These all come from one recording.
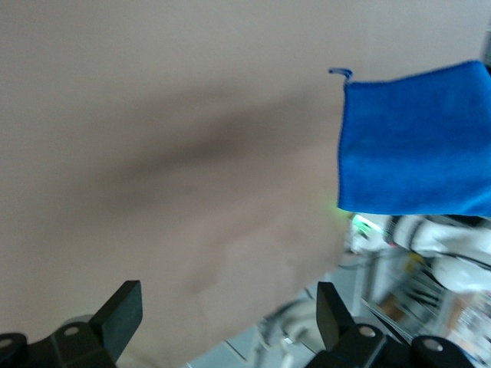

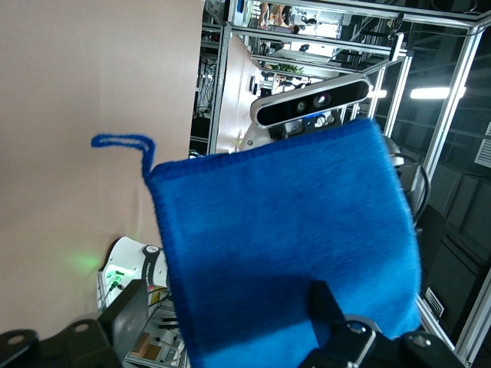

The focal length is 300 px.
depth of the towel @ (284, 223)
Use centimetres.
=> 15.3
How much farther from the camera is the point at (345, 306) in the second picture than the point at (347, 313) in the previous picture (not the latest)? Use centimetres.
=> 3.6
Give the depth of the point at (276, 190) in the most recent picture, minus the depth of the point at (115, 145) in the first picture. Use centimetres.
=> -36.6
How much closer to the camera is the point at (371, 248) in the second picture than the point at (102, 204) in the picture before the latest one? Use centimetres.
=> 38.2
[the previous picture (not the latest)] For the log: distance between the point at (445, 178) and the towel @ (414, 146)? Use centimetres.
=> 4.7
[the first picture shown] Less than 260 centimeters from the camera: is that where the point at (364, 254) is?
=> yes
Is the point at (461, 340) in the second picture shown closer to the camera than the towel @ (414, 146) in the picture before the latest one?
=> no
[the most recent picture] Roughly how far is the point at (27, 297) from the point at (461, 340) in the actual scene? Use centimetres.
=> 121.7
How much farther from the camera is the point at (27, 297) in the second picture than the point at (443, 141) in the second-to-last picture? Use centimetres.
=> 27.8
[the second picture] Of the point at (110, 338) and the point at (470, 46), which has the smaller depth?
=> point at (110, 338)
